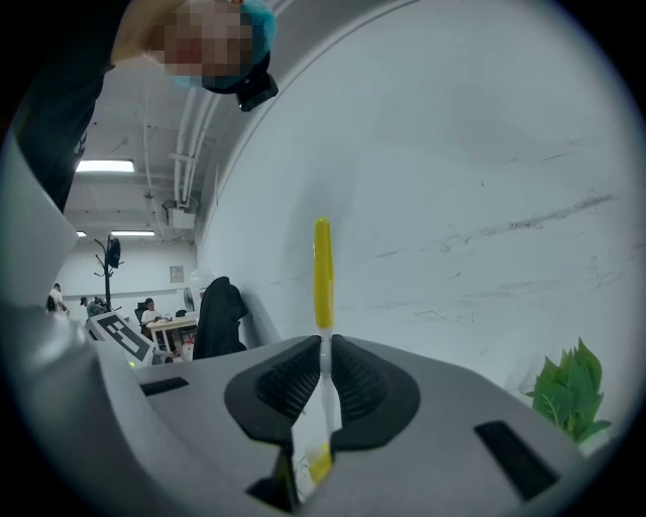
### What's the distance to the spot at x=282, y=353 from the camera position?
roughly 0.074 m

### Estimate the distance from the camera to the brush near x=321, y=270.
roughly 0.115 m

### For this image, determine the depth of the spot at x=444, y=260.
roughly 0.239 m

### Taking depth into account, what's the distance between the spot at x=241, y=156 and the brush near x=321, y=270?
roughly 1.402 m

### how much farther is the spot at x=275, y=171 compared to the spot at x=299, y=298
roughly 0.119 m

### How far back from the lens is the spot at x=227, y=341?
roughly 0.543 m

